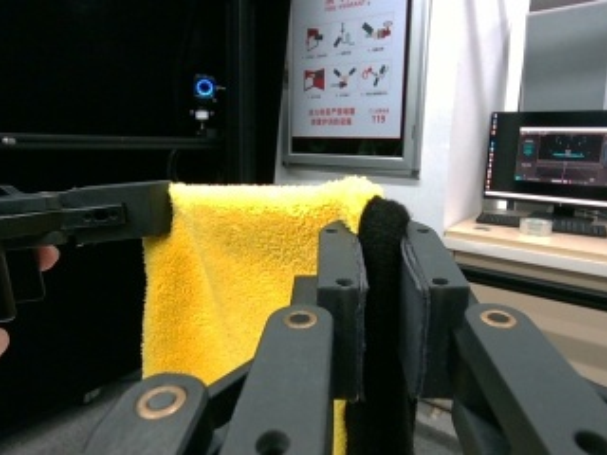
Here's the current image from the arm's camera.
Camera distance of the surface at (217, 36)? 156.4 centimeters.
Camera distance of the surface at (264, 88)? 154.7 centimeters.
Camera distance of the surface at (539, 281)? 96.8 centimeters.
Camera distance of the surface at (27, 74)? 114.8 centimeters.
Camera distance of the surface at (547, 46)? 167.3 centimeters.
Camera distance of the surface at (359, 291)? 7.3 centimeters.
